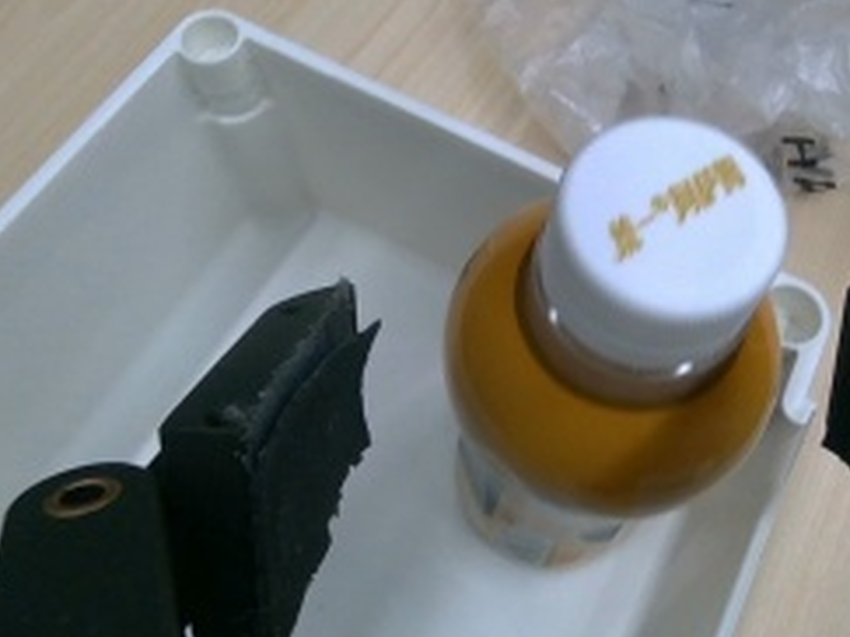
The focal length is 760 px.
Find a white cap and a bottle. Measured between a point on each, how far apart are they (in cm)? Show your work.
White cap: at (669, 229), depth ≈ 9.4 cm
Bottle: at (610, 334), depth ≈ 9.7 cm
Difference in the image plane ≈ 1.5 cm
Depth difference = 9.7 − 9.4 = 0.3 cm
Distance = √(difference in the image plane² + depth difference²) = √(1.5² + 0.3²) = 1.5 cm
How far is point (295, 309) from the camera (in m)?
0.092
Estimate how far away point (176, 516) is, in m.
0.069
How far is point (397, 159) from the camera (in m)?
0.223
